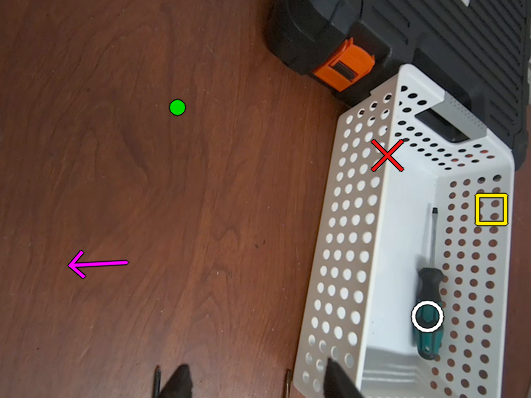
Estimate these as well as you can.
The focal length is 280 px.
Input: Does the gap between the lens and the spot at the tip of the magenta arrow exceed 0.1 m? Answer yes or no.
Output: yes
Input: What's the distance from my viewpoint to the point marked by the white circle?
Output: approx. 0.322 m
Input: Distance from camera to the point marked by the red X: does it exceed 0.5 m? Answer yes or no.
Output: no
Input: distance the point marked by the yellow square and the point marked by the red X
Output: approx. 0.201 m
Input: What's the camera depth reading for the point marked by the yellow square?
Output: approx. 0.329 m
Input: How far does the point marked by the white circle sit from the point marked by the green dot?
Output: approx. 0.344 m
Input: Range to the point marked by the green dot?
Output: approx. 0.236 m
